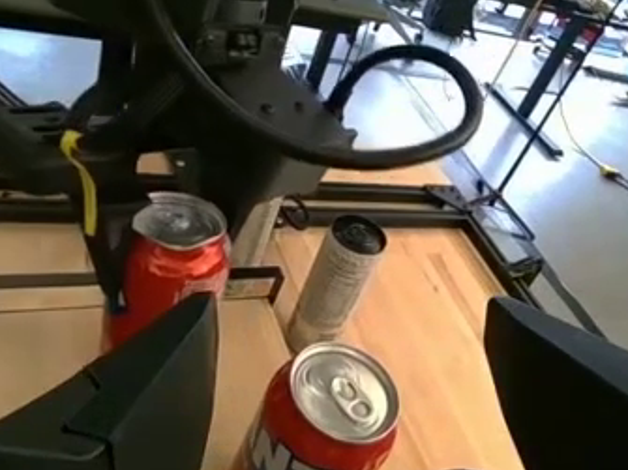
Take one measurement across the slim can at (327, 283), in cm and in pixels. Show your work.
Real size ≈ 5.2 cm
Endpoints: (310, 275), (358, 299)
Size in the image = √((358 - 310)² + (299 - 275)²) = 54 px
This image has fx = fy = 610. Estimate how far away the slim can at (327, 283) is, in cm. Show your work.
Depth = focal length × real size / size in the image = 610 × 5.2 / 54 = 58.7 cm
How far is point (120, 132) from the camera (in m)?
0.256
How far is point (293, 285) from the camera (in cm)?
71.5
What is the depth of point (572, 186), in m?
3.220
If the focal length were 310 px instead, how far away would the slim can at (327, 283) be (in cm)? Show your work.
Depth = focal length × real size / size in the image = 310 × 5.2 / 54 = 29.9 cm
